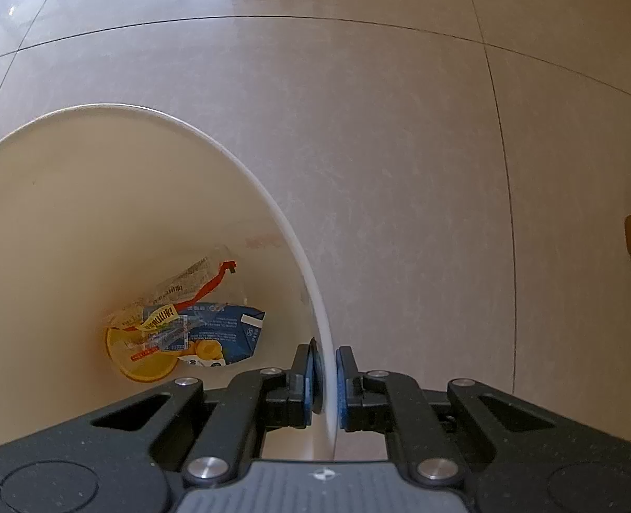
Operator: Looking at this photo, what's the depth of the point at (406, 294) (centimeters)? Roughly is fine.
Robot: Maybe 40 centimeters.
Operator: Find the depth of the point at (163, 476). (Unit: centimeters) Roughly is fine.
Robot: 5 centimeters.
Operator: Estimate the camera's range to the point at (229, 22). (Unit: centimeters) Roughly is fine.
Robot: Its depth is about 46 centimeters.
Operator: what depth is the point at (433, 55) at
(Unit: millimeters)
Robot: Maybe 471 millimeters.
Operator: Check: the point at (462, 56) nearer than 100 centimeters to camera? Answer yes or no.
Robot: Yes
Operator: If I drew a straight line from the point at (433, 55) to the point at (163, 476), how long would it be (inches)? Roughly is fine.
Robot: Around 22 inches, point to point.
